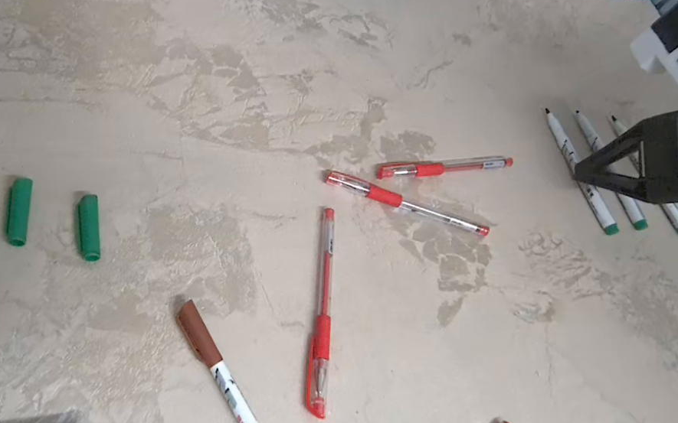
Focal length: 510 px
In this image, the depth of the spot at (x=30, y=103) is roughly 34.1 cm.
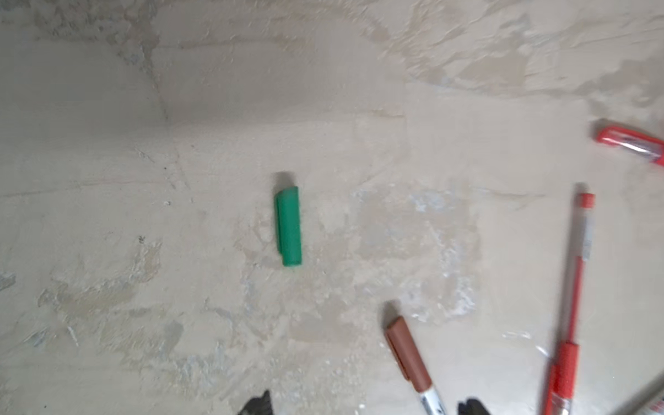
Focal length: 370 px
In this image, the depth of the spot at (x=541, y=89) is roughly 20.6 cm.
